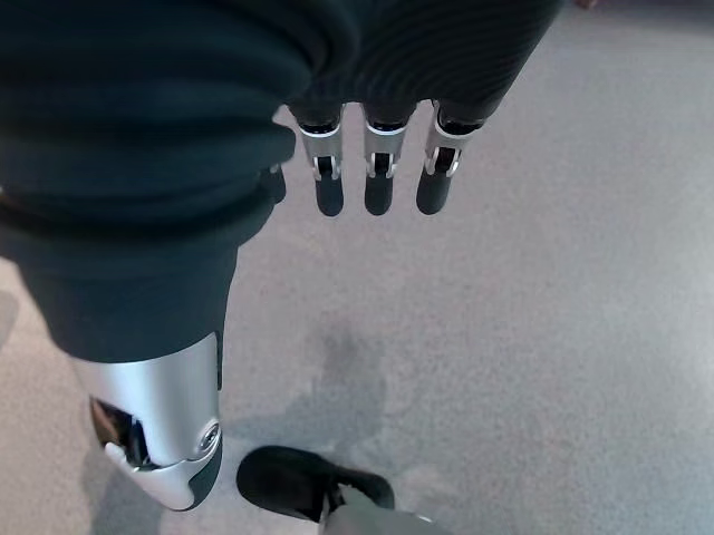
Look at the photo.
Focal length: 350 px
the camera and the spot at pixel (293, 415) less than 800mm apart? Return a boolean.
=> true
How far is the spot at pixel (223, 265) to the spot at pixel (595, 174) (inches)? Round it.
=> approximately 28in
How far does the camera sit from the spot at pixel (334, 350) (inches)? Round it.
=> approximately 19in
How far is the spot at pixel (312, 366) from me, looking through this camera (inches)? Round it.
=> approximately 19in
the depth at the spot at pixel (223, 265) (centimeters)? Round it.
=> approximately 8cm
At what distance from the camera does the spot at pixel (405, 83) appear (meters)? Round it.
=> approximately 0.08m
